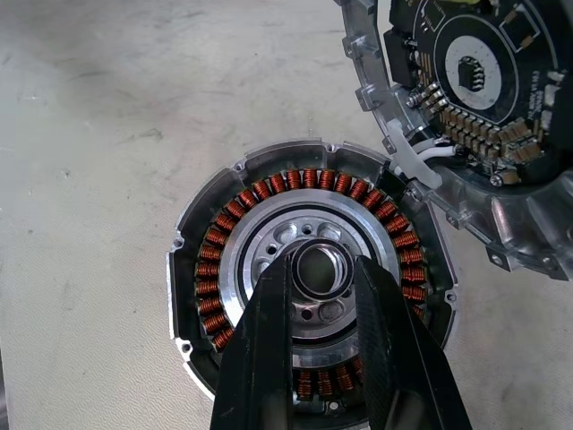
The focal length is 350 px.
[request] From where the camera sits, does the point at 42,304 lie nearer than the point at 135,98?
[reply] yes
[request] From where the camera sits, does the point at 211,277 lie nearer than the point at 38,226?
[reply] yes
[request] From where the camera sits, does the point at 69,77 lie nearer than the point at 208,356?
[reply] no
[request] How far would I have to move to get from the point at 201,412 to the point at 211,277 in a straight line, in cm? Round it.
[reply] about 5 cm
[request] From this vantage point, how far off is the point at 201,412, in cm? Round it.
[reply] about 12 cm
